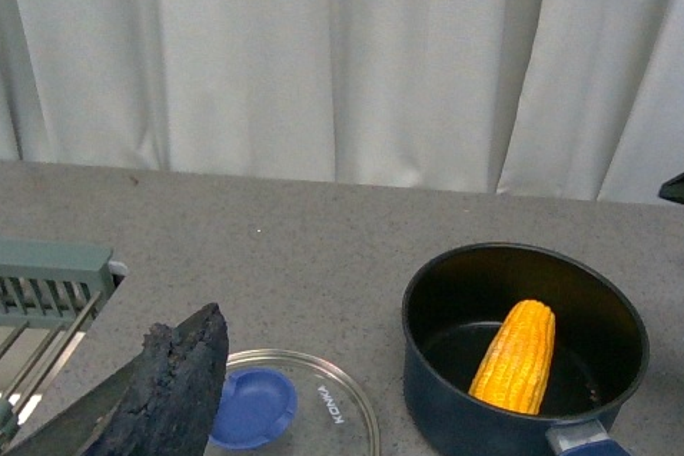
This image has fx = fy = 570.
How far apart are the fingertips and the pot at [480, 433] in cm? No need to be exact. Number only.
28
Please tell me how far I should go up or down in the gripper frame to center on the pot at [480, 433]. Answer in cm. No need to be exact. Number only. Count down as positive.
22
